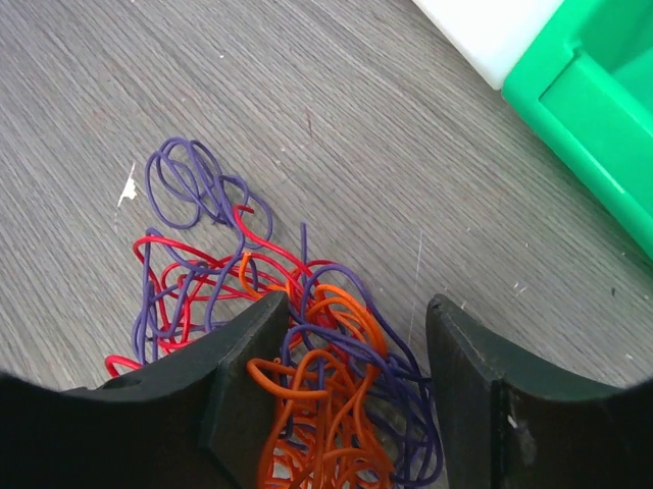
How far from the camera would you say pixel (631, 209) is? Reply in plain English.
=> 134 millimetres.
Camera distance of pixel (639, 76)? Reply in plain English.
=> It's 175 millimetres away.
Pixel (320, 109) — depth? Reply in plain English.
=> I'd estimate 211 millimetres.
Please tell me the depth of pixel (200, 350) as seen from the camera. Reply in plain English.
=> Approximately 95 millimetres.
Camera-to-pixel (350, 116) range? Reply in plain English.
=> Pixel (350, 116) sits about 206 millimetres away.
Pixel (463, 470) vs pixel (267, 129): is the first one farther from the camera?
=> No.
